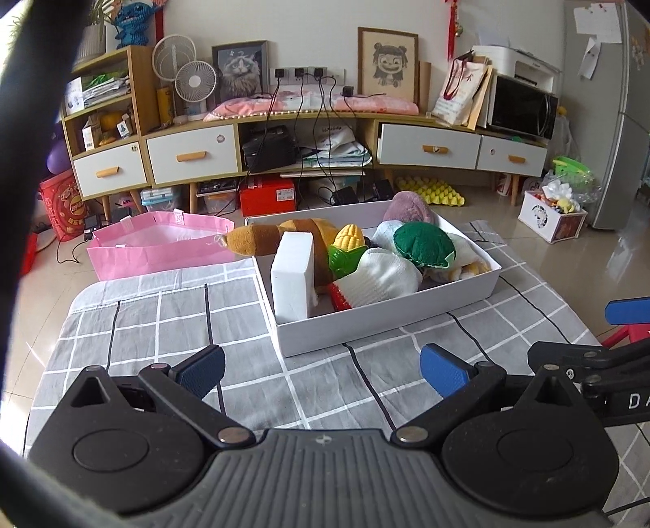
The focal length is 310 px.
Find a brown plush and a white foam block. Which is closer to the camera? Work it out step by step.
Brown plush: pixel (259, 240), depth ≈ 30.7 cm
White foam block: pixel (292, 275), depth ≈ 22.9 cm
Compare the depths: 22.9 < 30.7
Closer to the camera: white foam block
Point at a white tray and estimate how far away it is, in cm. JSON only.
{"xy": [365, 329], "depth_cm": 28.0}
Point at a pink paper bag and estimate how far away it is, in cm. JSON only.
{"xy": [158, 247], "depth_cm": 37.6}
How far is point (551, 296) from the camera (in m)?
0.332
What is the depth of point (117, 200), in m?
0.988
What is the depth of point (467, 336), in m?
0.286
